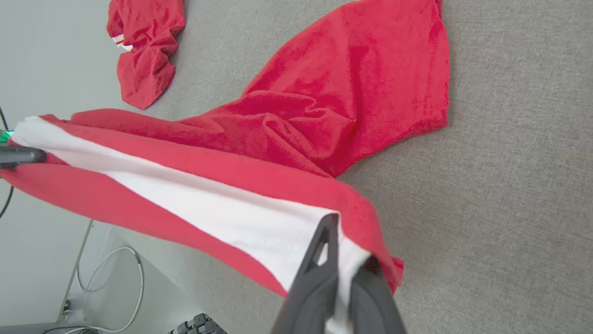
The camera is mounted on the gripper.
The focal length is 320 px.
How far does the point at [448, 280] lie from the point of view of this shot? About 19.7 centimetres
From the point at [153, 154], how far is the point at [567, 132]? About 24.0 centimetres
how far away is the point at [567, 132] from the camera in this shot About 17.4 centimetres
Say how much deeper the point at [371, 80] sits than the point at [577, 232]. About 9.9 centimetres
